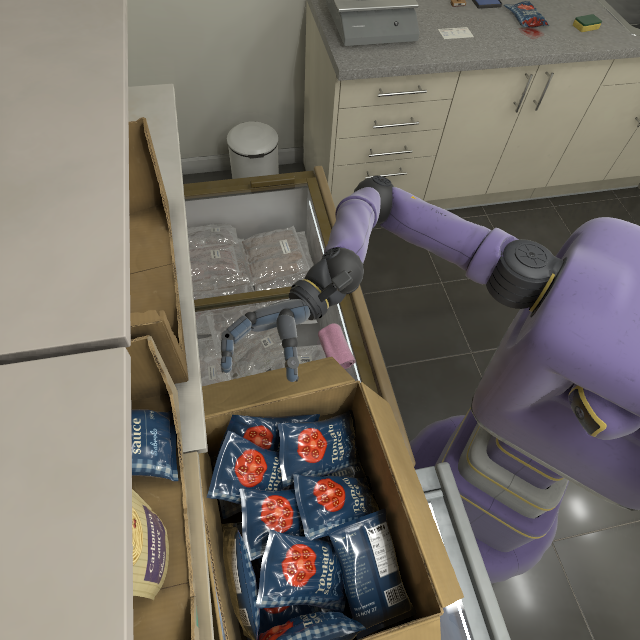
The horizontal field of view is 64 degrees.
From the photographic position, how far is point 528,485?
1372 millimetres

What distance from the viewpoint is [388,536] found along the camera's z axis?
0.961 meters

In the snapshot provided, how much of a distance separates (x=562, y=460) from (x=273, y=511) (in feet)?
1.955

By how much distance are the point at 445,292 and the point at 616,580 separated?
4.349ft

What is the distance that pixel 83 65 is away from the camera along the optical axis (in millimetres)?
699

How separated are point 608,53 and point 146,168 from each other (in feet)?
6.455

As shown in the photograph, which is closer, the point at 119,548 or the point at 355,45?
the point at 119,548

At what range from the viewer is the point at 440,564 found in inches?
35.12

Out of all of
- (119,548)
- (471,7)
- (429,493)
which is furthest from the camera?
(471,7)

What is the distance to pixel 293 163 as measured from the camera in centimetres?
294.0

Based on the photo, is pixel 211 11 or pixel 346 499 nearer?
pixel 346 499

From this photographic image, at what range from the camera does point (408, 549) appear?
90.8 centimetres

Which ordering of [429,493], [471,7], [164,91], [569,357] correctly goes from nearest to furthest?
1. [569,357]
2. [429,493]
3. [164,91]
4. [471,7]

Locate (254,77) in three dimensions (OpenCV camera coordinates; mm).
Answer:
(-318, -1179, 2477)

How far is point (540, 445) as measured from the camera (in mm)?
1049

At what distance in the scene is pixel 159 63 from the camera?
91.64 inches

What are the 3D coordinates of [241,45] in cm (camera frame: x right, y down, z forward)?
(-36.0, -125.9, 233.7)

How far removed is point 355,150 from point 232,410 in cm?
160.0

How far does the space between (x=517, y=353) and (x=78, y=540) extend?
0.743m

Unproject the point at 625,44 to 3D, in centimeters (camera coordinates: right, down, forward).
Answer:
(123.9, -111.7, 206.6)

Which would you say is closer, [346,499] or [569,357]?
[569,357]

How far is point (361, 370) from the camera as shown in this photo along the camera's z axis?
1.267 metres

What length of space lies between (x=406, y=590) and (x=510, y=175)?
2173mm
